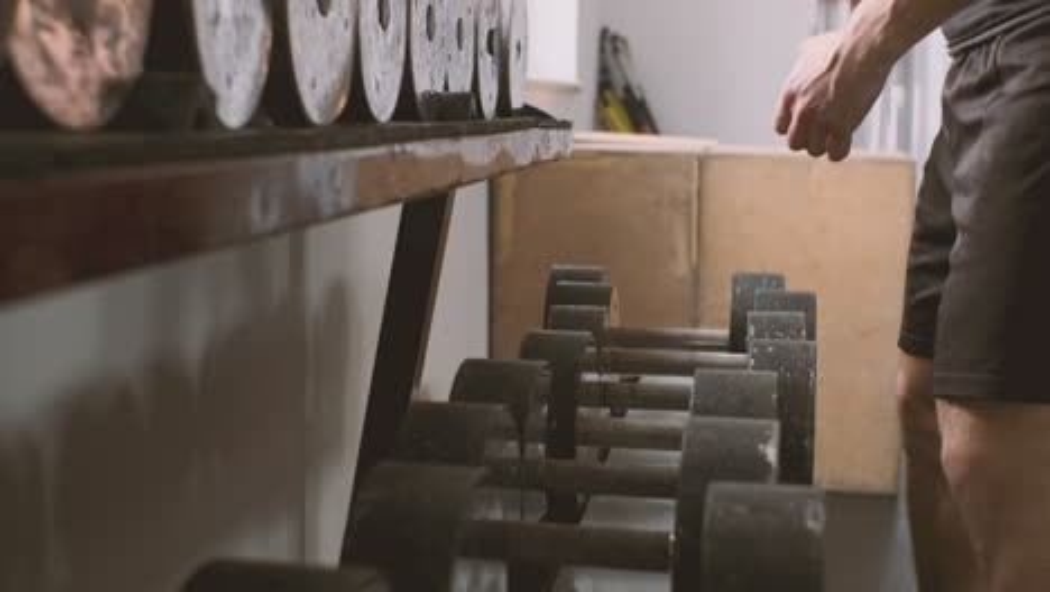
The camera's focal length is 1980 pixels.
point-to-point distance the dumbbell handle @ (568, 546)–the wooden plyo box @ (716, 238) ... 5.3 ft.
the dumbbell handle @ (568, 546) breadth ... 0.1 ft.
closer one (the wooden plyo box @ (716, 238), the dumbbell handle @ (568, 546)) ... The dumbbell handle.
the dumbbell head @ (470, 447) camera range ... 5.0 ft.
